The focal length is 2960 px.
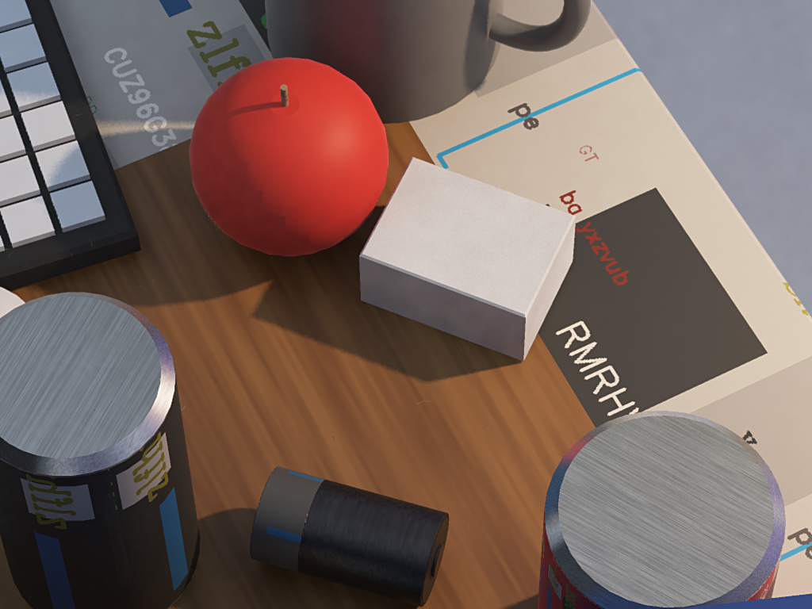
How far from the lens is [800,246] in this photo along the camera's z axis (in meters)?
2.13

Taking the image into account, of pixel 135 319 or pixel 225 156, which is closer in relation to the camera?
pixel 135 319

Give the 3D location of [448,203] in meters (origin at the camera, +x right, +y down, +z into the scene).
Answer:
(0.015, -0.036, 1.057)

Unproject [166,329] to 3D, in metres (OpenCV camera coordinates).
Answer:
(-0.087, 0.009, 1.067)

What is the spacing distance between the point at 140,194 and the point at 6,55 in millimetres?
75

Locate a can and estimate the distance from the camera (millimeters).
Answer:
(93, 457), 903 millimeters

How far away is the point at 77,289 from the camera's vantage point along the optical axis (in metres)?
1.08

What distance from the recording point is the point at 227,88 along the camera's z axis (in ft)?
3.45

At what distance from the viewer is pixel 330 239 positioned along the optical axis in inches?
41.46

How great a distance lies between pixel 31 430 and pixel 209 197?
168mm

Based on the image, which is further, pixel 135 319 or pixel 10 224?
pixel 10 224

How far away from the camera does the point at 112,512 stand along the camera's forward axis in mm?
929

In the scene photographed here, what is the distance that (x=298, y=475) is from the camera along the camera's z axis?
1003mm

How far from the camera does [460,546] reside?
40.20 inches

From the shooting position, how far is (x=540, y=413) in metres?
1.05

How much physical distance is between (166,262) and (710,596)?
0.28m

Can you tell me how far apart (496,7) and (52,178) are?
17.5 cm

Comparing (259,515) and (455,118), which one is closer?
(259,515)
